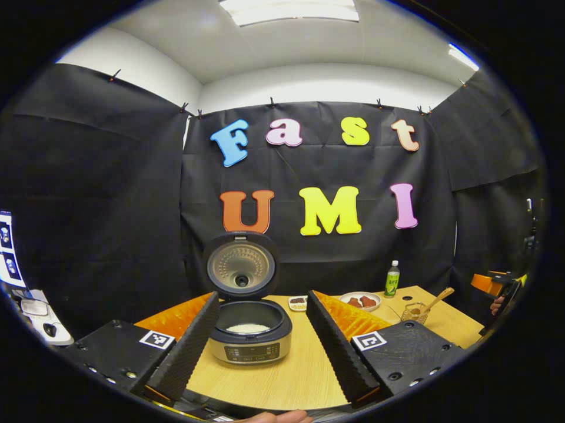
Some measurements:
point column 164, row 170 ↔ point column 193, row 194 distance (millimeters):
247
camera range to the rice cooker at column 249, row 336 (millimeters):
310
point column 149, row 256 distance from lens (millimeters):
776
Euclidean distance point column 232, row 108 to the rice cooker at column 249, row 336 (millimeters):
1417
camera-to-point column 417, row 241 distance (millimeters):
910
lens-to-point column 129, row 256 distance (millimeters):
665
